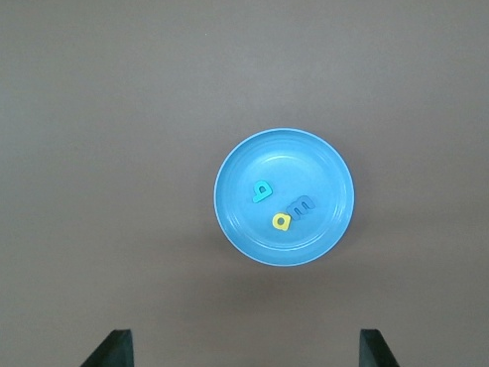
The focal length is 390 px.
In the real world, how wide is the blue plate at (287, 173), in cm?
19.6 centimeters.
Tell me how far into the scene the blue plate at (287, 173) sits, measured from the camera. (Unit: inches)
22.0 inches.
